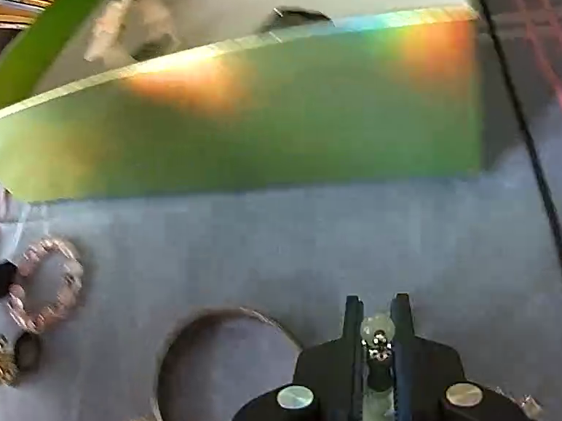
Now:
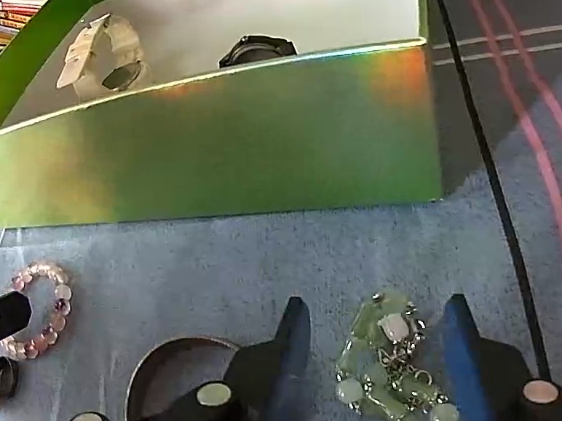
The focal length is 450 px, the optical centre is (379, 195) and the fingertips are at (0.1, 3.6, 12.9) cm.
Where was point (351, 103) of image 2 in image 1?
[388, 75]
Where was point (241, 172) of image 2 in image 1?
[275, 143]
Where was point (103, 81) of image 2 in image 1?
[133, 54]
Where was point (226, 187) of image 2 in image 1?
[258, 159]
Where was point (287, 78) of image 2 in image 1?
[323, 51]
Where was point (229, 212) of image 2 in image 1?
[261, 185]
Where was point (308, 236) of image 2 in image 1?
[342, 209]
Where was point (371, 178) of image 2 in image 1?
[408, 151]
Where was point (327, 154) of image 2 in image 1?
[363, 126]
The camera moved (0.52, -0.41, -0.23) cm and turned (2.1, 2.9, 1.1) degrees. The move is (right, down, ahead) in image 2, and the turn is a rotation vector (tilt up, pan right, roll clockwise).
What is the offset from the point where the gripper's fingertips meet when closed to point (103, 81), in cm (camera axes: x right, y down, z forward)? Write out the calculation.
Same point in image 1: (133, 54)
Lens distortion: too large to triangulate
Depth by eye ≈ 23.2 cm
Right of the camera ≈ -17.0 cm
Down from the camera ≈ -7.0 cm
Offset = (right, down, depth) − fingertips = (-17.0, -7.0, 23.2) − (0.1, 3.6, 12.9) = (-17.1, -10.6, 10.3) cm
Between the fingers? no
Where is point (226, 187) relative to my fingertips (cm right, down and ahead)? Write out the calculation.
Same point in image 1: (258, 159)
Lens distortion: too large to triangulate
Depth by eye ≈ 16.6 cm
Right of the camera ≈ -5.9 cm
Down from the camera ≈ -0.3 cm
Offset = (right, down, depth) − fingertips = (-5.9, -0.3, 16.6) − (0.1, 3.6, 12.9) = (-6.0, -3.9, 3.7) cm
Between the fingers? no
